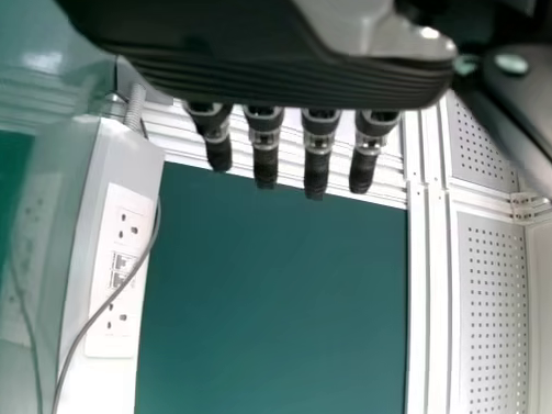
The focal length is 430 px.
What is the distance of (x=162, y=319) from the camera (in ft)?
1.76

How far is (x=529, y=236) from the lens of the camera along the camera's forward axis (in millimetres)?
860

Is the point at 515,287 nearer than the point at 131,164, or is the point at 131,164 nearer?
the point at 131,164

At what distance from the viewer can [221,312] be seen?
570 millimetres

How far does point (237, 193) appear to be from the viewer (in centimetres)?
62.9

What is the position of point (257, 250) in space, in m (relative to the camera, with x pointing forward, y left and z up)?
(0.616, 0.027, -0.063)

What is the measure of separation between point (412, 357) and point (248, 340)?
0.947ft

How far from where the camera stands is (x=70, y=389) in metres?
0.41

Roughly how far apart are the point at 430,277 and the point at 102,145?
22.32 inches

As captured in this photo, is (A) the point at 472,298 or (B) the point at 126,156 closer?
(B) the point at 126,156

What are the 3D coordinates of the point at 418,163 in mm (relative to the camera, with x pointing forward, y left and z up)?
(777, -266, 82)

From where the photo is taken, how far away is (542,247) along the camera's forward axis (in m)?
0.82

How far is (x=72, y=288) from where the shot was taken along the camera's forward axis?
44.1 centimetres

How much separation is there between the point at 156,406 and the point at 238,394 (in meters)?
0.11

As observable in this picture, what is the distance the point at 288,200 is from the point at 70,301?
0.35m

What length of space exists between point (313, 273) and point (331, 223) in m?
0.09

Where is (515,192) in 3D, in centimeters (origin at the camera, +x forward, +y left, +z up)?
(86.6, -52.8, 3.1)

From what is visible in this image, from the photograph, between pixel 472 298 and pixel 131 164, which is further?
pixel 472 298

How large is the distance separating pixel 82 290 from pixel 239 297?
0.713ft

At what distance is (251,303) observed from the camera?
59.2 cm

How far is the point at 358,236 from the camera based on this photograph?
69.3 cm
